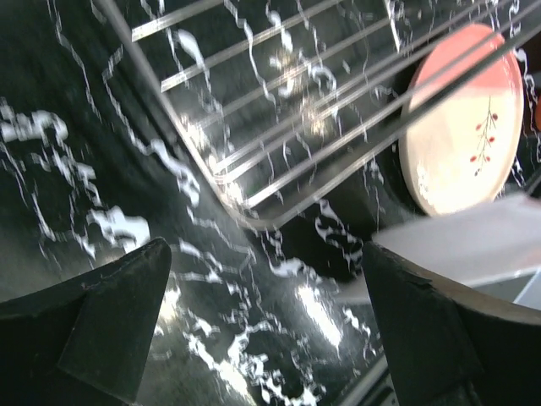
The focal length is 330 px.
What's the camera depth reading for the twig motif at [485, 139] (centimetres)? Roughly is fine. 38 cm, roughly.
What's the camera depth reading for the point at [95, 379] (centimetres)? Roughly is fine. 9 cm, roughly.
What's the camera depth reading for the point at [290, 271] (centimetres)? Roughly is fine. 29 cm, roughly.
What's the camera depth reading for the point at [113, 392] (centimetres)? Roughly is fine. 9 cm, roughly.
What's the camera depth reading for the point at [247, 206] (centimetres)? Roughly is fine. 26 cm, roughly.
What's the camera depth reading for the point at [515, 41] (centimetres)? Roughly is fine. 39 cm, roughly.
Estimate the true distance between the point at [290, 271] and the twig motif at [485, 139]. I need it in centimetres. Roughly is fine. Straight line: 29 cm.
